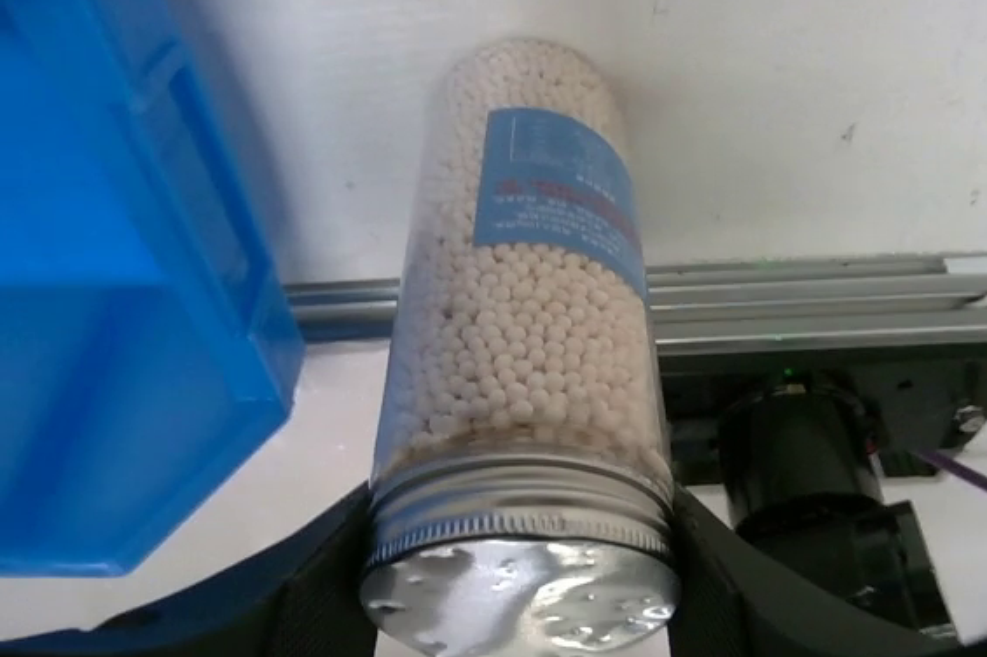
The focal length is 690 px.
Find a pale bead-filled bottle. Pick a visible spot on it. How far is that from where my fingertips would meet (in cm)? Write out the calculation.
Where the fingertips would meet: at (530, 497), depth: about 14.9 cm
Pale bead-filled bottle: at (521, 472), depth: about 11.1 cm
Forward = object depth - fingertip depth = 11.1 - 14.9 = -3.8 cm
Right of the fingertips: about 0.0 cm
Down from the fingertips: about -0.8 cm
Total distance = sqrt(forward^2 + right^2 + down^2) = sqrt((-3.8)^2 + 0.0^2 + (-0.8)^2) = 3.9 cm
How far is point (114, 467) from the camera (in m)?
0.206
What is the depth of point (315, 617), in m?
0.093
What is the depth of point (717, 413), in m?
0.316
